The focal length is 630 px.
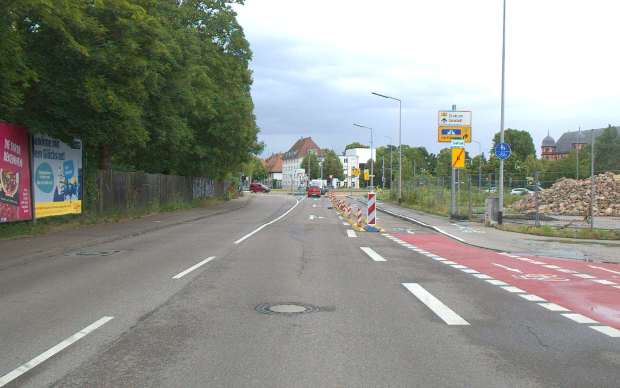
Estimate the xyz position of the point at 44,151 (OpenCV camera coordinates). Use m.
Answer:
(-8.31, -1.26, 19.57)

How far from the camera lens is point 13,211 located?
1740 centimetres

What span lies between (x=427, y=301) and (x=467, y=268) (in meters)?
3.54

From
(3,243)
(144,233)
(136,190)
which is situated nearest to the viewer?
(3,243)

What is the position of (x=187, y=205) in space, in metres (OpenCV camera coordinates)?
(-7.19, 0.63, 36.93)

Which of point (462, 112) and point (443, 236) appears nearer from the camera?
point (443, 236)

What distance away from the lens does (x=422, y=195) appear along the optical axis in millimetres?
42544

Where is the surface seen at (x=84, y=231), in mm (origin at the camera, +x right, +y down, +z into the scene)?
(-6666, 1052, 18523)

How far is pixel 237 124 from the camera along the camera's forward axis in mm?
37458

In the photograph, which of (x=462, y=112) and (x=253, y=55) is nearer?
(x=462, y=112)

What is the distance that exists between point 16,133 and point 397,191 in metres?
43.0

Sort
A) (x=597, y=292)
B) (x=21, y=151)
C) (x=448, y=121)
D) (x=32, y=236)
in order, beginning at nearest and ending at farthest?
(x=597, y=292) < (x=32, y=236) < (x=21, y=151) < (x=448, y=121)

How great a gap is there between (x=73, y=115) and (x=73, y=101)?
0.38 m

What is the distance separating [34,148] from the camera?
61.6 ft

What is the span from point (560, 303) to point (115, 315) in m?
5.56

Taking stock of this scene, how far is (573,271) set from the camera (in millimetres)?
10818

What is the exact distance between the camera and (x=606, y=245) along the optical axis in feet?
54.9

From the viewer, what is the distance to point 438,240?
58.5 ft

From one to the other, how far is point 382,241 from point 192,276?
817 centimetres

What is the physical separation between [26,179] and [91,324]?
43.3ft

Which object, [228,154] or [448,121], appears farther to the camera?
[228,154]

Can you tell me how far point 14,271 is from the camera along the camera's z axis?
10.9 meters

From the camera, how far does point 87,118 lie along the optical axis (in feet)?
58.5
